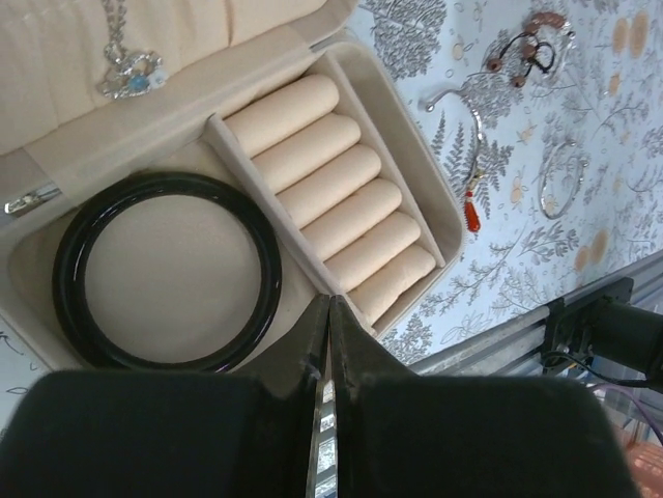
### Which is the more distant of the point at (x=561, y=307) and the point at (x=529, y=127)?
Looks like the point at (x=561, y=307).

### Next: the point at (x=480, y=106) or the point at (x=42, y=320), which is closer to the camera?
The point at (x=42, y=320) is nearer.

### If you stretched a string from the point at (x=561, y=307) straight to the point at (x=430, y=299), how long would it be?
About 20.5 cm.

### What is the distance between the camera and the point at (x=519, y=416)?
That's 3.3 cm.

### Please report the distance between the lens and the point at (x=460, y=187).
It's 26.1 cm away.

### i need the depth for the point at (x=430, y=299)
It's 27.0 cm away.

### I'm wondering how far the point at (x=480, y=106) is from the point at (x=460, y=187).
Estimated: 5.2 cm.

